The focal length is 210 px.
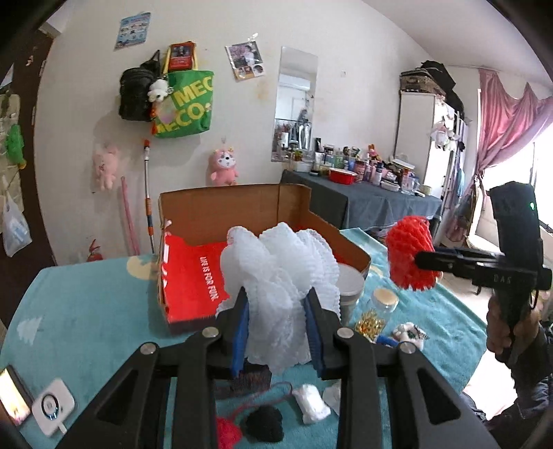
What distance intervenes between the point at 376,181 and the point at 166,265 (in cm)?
144.5

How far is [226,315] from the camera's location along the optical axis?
89 mm

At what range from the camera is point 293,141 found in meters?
1.392

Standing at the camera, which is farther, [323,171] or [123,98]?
[323,171]

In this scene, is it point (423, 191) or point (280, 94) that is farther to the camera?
point (423, 191)

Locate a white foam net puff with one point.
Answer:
(279, 283)

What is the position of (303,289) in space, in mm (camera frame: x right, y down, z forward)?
(15, 27, 113)

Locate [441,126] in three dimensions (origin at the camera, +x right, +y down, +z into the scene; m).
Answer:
(1.439, -0.990, 1.231)

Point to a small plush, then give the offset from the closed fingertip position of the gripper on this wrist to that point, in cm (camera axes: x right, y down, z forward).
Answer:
(408,333), offset (21.5, 11.8, 14.3)

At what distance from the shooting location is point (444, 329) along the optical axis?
0.279 metres

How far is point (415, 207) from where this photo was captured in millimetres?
1199

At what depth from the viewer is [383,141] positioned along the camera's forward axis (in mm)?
1703

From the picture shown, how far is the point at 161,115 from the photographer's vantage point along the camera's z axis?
0.835 m

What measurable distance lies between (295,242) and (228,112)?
1313 mm

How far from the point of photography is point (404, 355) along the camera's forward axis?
5.8cm

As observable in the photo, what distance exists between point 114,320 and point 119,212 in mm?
1156

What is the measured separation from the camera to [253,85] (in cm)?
109.1

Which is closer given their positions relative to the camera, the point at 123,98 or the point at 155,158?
the point at 123,98

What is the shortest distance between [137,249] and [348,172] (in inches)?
57.79
